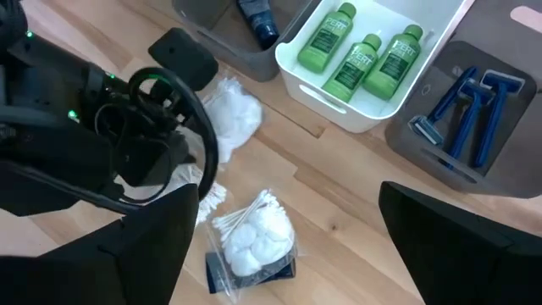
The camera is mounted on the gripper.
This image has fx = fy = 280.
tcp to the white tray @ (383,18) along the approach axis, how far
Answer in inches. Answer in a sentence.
The remaining forward travel before the fingers are even with the white tray is 12.4 inches.

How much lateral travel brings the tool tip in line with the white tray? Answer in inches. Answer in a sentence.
In the left-right direction, the white tray is displaced from the claw by 5.6 inches to the right.

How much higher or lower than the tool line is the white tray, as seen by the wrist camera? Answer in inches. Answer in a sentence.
To line the gripper up with the white tray in its own frame, it must move 3.7 inches up.

